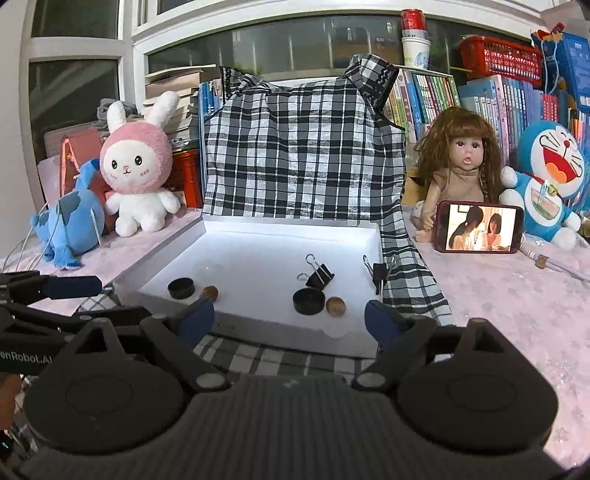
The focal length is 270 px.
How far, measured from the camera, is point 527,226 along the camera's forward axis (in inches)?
14.99

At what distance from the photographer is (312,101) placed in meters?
0.496

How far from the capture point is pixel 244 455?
35 mm

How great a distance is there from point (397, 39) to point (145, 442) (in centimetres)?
92.6

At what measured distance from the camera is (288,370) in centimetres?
21.4

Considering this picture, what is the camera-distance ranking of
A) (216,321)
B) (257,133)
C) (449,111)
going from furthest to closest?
(257,133), (449,111), (216,321)

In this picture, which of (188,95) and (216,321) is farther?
(188,95)

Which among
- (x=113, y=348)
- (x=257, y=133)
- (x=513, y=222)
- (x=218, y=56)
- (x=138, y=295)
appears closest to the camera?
(x=113, y=348)

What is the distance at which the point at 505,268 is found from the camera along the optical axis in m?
0.317

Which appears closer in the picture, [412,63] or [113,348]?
[113,348]

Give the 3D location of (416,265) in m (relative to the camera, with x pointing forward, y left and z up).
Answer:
(0.337, -0.165, -0.040)

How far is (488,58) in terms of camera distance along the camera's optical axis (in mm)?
394

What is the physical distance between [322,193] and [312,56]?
513mm

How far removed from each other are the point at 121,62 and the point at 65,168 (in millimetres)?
494

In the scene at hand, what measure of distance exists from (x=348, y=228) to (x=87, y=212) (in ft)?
1.591

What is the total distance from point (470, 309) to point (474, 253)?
158 mm

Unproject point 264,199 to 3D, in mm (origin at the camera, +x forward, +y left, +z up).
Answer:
(533, 53, 70)

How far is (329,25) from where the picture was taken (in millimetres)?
655

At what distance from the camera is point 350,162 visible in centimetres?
49.5

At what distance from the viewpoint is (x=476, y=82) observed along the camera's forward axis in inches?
18.29

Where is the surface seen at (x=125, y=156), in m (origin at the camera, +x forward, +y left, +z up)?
(0.450, 0.322, 0.153)

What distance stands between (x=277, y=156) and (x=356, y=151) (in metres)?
0.150

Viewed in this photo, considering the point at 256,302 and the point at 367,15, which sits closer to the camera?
the point at 256,302
